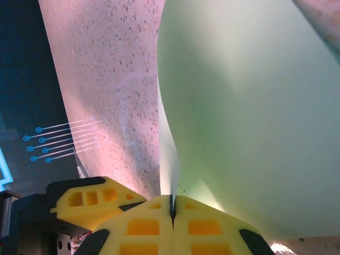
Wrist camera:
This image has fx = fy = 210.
gripper line-up move for the green paper at pixel 249,116:
Right: 1.0 inches, up: 1.8 inches
